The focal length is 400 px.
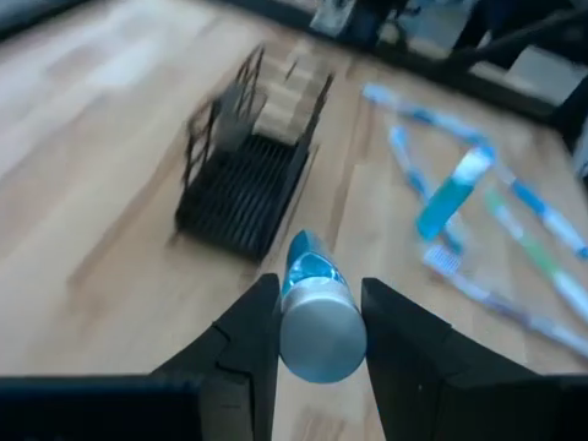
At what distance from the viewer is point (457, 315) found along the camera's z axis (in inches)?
13.31

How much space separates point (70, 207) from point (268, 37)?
0.43 metres

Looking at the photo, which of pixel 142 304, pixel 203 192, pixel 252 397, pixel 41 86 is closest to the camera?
pixel 252 397

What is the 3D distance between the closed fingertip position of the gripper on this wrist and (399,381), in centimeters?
3.8

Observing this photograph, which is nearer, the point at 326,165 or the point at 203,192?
the point at 203,192

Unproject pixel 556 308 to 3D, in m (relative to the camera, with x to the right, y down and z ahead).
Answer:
(0.247, 0.083, 0.377)

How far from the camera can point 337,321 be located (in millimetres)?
91

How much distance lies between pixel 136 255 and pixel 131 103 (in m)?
0.20

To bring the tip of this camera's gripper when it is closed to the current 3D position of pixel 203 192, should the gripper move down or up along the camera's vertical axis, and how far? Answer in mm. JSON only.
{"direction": "up", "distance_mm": 43}

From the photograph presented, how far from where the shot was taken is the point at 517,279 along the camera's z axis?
0.39 meters

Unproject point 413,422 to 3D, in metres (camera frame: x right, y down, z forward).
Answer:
(0.021, 0.036, 0.070)

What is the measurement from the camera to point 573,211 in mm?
506

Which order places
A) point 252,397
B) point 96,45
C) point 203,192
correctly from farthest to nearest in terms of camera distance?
point 96,45 > point 203,192 > point 252,397

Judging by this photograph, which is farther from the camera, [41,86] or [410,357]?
[41,86]

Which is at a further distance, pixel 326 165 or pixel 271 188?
pixel 326 165

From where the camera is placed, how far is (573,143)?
619 mm

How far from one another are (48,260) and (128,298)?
2.48 inches

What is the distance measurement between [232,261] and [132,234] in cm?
7.9

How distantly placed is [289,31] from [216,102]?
42.5 centimetres

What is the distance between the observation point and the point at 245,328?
2.91 inches

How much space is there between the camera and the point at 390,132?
51.3 cm

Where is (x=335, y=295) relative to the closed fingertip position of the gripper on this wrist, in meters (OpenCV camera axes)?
(0.003, -0.002, -0.017)

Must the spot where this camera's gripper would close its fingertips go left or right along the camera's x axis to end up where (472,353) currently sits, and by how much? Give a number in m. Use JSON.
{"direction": "right", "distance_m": 0.022}

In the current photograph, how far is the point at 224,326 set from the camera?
7.5 cm

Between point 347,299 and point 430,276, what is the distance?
0.951 ft

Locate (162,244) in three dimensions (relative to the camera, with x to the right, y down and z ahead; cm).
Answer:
(-10.2, 1.9, 30.5)

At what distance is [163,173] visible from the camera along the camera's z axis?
0.36 meters
